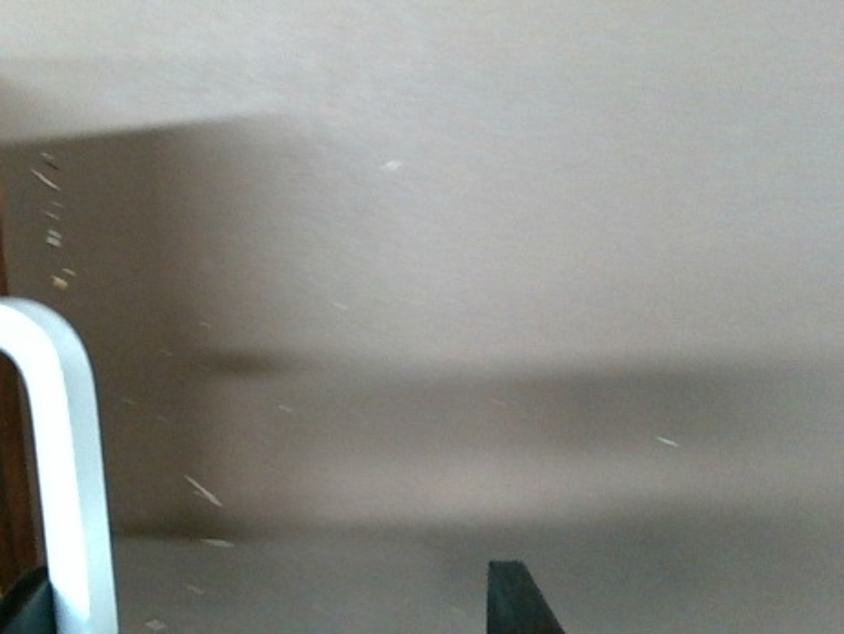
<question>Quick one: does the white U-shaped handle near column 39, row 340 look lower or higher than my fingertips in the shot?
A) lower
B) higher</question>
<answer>B) higher</answer>
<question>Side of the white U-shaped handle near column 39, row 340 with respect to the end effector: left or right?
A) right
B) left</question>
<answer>B) left</answer>
